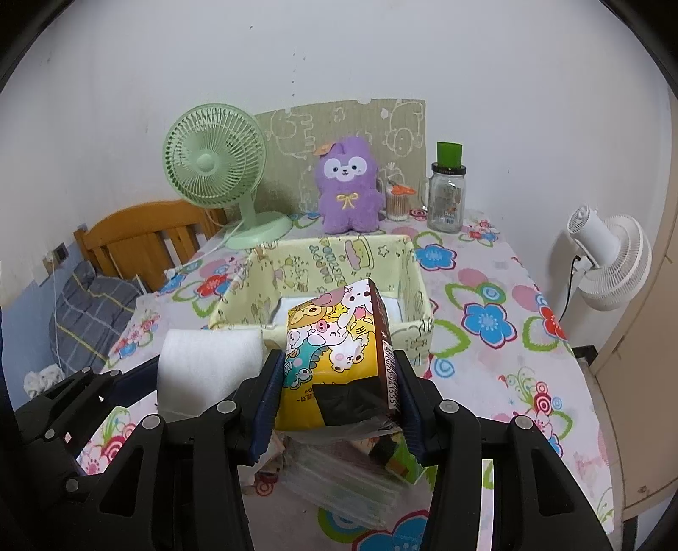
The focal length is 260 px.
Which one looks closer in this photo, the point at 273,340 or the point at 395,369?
the point at 395,369

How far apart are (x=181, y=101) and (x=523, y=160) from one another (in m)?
0.930

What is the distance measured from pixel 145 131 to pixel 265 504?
3.086 feet

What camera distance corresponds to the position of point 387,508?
157 mm

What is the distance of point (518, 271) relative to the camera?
38.1 centimetres

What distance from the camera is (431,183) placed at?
47.2cm

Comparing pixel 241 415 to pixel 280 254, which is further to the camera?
pixel 280 254

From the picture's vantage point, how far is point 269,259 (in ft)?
1.104

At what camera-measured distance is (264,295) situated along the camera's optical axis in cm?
32.6

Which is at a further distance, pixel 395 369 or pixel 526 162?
pixel 526 162

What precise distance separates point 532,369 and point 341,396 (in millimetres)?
277

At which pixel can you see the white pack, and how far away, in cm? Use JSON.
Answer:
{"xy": [207, 365], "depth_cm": 12.0}

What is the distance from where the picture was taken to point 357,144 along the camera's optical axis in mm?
522

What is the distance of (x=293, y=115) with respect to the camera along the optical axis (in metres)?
0.517

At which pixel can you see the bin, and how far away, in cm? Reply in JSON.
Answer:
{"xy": [339, 262], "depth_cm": 33.1}

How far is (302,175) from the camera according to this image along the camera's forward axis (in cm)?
61.3

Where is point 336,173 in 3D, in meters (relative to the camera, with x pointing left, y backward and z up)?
(0.001, -0.508, 0.244)

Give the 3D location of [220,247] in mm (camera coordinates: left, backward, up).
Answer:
(274, -569, 101)

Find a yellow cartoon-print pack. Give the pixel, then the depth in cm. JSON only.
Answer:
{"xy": [330, 347], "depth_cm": 10.9}

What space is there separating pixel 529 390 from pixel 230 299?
339 mm
